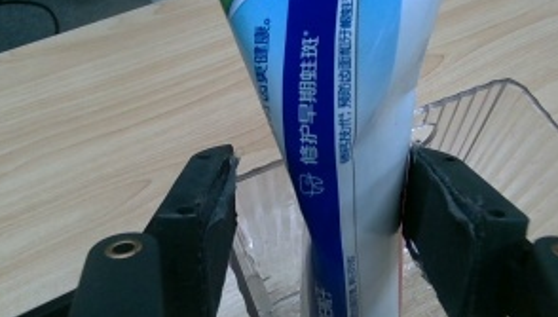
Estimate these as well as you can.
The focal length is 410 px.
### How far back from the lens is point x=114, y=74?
About 0.31 m

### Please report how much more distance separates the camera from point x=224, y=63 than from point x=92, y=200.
About 0.06 m

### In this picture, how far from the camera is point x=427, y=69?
About 0.30 m

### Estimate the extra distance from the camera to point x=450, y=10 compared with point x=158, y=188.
About 0.08 m

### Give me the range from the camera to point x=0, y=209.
About 0.25 m

